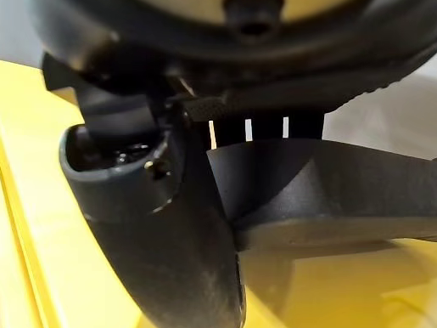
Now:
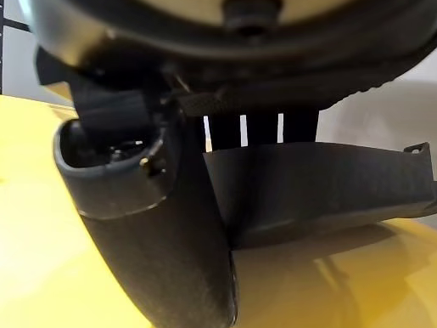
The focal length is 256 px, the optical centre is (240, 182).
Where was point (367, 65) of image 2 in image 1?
on the gripper
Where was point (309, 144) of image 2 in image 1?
on the gripper
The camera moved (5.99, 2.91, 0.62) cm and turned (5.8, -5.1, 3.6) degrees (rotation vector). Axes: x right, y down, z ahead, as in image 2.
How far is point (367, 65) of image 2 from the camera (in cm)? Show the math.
Match in image 1: it moves with the camera, so can't triangulate
Estimated depth ≈ 6.5 cm
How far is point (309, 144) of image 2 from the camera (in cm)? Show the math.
Match in image 1: it moves with the camera, so can't triangulate
Estimated depth ≈ 12.0 cm
